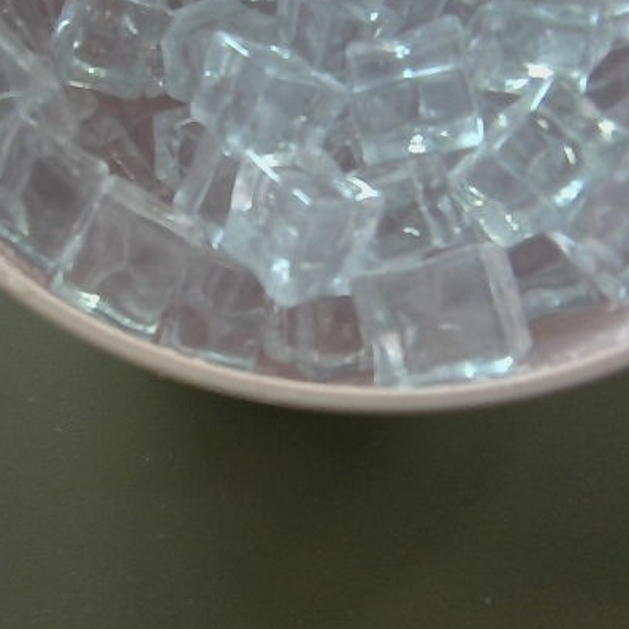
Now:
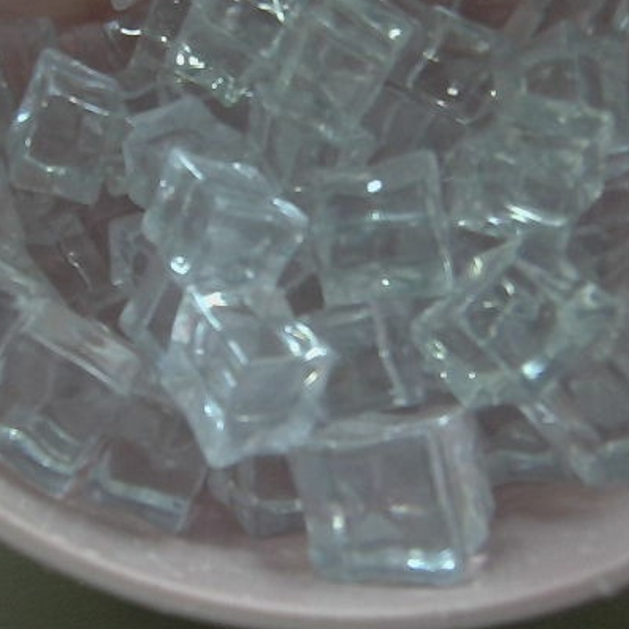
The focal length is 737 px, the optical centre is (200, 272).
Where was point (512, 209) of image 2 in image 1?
[530, 68]
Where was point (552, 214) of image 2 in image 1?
[567, 68]
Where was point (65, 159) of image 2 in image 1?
[108, 59]
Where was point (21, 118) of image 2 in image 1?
[63, 23]
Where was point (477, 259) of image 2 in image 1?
[501, 114]
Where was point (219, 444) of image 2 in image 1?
[285, 291]
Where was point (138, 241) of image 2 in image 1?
[186, 127]
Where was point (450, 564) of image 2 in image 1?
[504, 363]
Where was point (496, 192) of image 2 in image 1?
[514, 54]
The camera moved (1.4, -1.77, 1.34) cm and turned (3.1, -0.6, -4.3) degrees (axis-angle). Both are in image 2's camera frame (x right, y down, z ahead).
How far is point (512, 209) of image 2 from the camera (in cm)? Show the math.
In image 1: (530, 68)
Lens distortion: small
Without the rotation = (530, 68) rotated by (-3.1, 0.6, 4.3) degrees = (548, 135)
Disparity in y = 135 − 209 = -74 px
Pixels from centre = 135 − 272 = -137 px
Depth = (focal length × move down − pixels from centre × move ahead) / disparity = (737 × (-1.77) − (-137) × 1.34) / (-74) = (-1304.49 − (-183.58)) / (-74) = -1120.91 / (-74) = 15.1 cm
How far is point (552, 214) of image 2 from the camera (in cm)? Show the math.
In image 1: (567, 68)
Lens distortion: small
Without the rotation = (567, 68) rotated by (-3.1, 0.6, 4.3) degrees = (585, 137)
Disparity in y = 137 − 214 = -77 px
Pixels from centre = 137 − 272 = -135 px
Depth = (focal length × move down − pixels from centre × move ahead) / disparity = (737 × (-1.77) − (-135) × 1.34) / (-77) = (-1304.49 − (-180.9)) / (-77) = -1123.59 / (-77) = 14.6 cm
